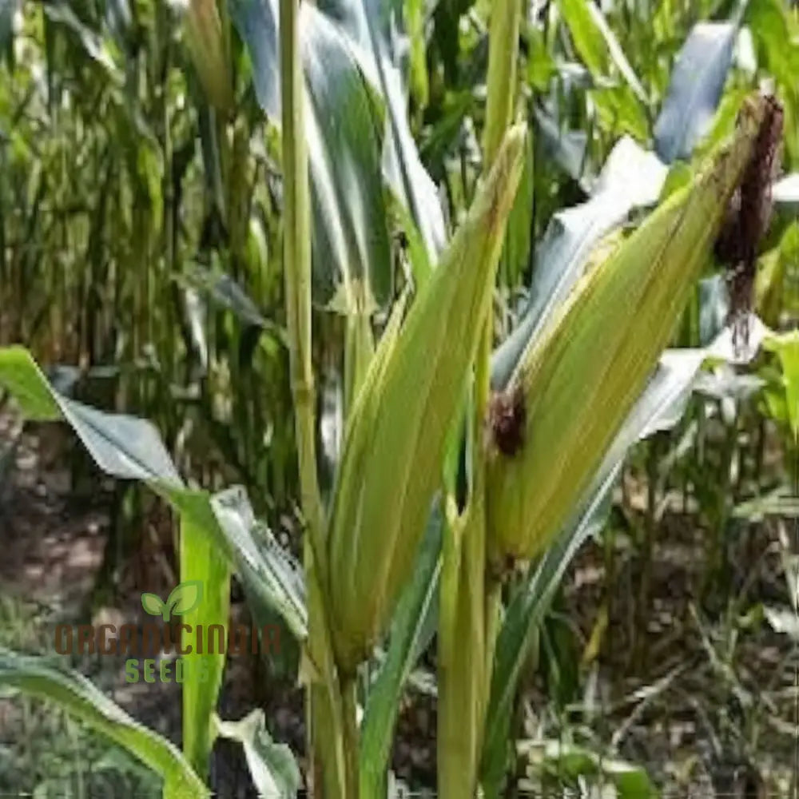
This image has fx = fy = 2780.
Give an estimate of the distance between the green corn husk seen at (411, 421) and the dried corn silk tassel seen at (749, 220). -> ~0.19 metres
distance from camera to the green corn husk seen at (411, 421)? -> ~1.38 metres
Which one's further back, the spot at pixel (677, 126) or the dried corn silk tassel seen at (749, 220)? -> the spot at pixel (677, 126)
Need depth of the spot at pixel (486, 470) from the camera. -> ~1.40 metres
Guess how far the spot at pixel (481, 586) is from the lens. -> ~1.42 metres
Looking at this photo, what's the depth of the spot at pixel (594, 293)? -> ~1.38 metres
need distance the spot at pixel (677, 126) to the spot at pixel (486, 470) -> ~0.47 metres
